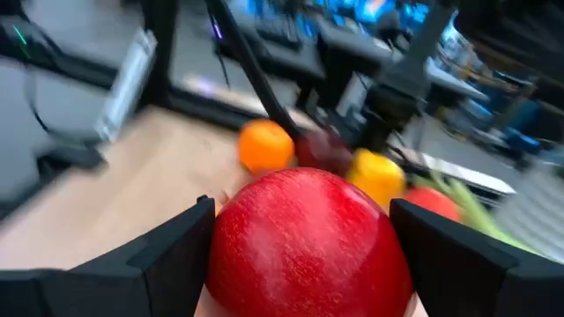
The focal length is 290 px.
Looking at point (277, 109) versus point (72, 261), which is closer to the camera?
point (72, 261)

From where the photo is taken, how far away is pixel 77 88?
17.25 inches

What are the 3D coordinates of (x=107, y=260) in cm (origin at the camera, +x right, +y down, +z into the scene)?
(-3.7, 2.2, 6.1)

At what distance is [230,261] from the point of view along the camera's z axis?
83 millimetres

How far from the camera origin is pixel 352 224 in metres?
0.083

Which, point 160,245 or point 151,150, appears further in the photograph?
point 151,150

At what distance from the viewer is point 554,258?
1.257 feet

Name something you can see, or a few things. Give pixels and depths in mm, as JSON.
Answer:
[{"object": "red apple", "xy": [305, 232], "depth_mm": 80}]

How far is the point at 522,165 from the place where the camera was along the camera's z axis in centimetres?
383.2

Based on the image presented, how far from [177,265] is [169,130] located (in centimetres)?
37.1

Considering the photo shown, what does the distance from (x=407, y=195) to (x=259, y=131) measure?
206mm

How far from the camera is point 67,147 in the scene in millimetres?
308

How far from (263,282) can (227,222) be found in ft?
0.075

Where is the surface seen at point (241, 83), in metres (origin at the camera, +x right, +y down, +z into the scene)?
(-0.086, -0.175, 0.647)

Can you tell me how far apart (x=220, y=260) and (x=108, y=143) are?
327 millimetres

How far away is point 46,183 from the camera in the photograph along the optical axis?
27.0 centimetres

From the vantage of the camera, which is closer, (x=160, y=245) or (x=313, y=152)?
(x=160, y=245)

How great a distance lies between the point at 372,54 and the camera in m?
0.732
